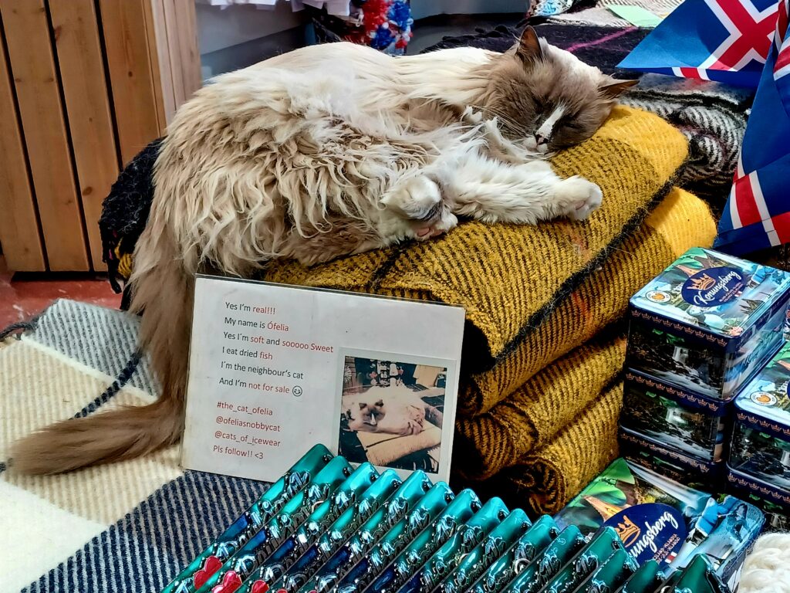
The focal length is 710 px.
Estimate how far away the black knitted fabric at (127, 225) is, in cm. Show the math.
Opposite edges: (155, 138), (117, 293)
True size ≈ 32.0 cm
Apparent size = √((155 - 117)² + (293 - 138)²) = 160 px
Distance from the camera = focal length × true size / apparent size = 710 × 32.0 / 160 = 142.0 cm
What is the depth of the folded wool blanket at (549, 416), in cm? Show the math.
Opposite edges: (451, 464), (625, 356)
True size ≈ 32.5 cm
Apparent size = √((625 - 451)² + (464 - 356)²) = 205 px
Distance from the camera = focal length × true size / apparent size = 710 × 32.5 / 205 = 112.6 cm
